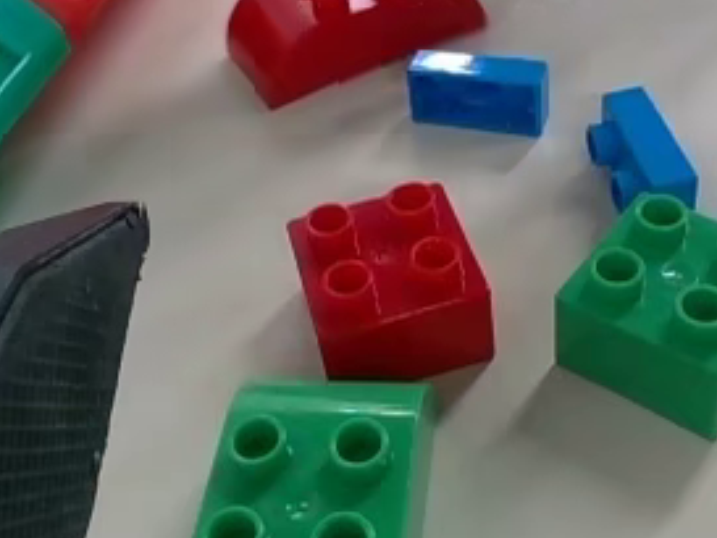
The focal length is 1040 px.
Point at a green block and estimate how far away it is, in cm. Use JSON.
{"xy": [676, 308], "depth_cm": 17.1}
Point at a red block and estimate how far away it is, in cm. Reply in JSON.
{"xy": [390, 274], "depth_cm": 19.1}
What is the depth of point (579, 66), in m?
0.260
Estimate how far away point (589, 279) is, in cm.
17.9
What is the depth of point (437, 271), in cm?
18.5
